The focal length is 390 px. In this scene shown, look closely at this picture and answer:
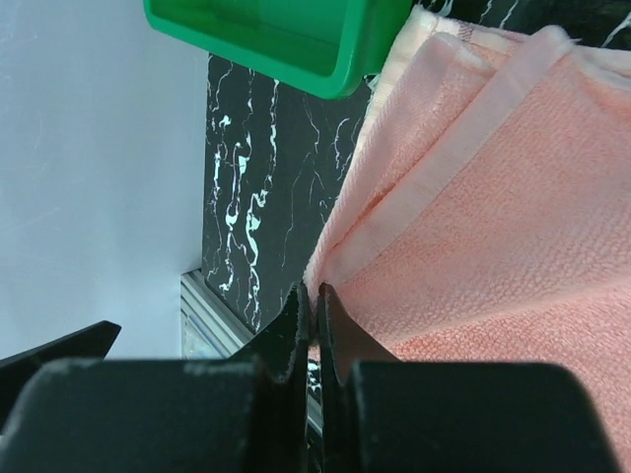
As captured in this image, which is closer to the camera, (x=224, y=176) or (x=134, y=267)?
(x=224, y=176)

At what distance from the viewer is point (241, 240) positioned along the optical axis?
1.448 ft

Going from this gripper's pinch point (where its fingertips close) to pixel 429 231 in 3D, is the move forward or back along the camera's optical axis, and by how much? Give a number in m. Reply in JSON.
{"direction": "forward", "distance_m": 0.046}

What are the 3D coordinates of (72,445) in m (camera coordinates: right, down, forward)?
(-0.019, 0.016, 0.029)

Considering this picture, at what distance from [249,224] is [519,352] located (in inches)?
11.44

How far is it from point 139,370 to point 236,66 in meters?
0.380

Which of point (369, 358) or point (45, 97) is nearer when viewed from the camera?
point (369, 358)

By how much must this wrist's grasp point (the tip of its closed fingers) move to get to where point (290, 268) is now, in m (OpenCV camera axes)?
(-0.027, 0.009, 0.240)

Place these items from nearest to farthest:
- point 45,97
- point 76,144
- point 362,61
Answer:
1. point 362,61
2. point 45,97
3. point 76,144

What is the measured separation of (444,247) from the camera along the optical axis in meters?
0.193

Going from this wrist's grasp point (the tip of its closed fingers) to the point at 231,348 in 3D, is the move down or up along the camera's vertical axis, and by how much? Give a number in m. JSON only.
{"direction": "down", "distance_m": 0.130}

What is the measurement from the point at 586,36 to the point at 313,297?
17.5 centimetres

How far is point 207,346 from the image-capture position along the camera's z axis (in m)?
0.593

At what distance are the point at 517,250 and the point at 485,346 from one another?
0.062m

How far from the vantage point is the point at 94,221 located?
17.71 inches

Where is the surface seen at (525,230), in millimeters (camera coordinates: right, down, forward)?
(100, -5, 186)

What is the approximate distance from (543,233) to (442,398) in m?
0.180

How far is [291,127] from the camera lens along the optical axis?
33.3 cm

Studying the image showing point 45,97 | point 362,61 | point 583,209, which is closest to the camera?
point 583,209

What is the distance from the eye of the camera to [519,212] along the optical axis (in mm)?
188

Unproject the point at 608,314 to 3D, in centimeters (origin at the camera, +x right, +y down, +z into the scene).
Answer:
(14.2, 3.6, 18.7)

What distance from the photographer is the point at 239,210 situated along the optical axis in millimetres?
427

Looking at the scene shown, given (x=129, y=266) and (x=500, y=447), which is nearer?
(x=500, y=447)

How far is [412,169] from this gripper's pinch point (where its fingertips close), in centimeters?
9.0

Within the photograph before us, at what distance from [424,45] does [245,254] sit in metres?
0.305

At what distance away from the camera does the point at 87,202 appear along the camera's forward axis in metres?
0.433

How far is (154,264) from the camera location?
1.787 feet
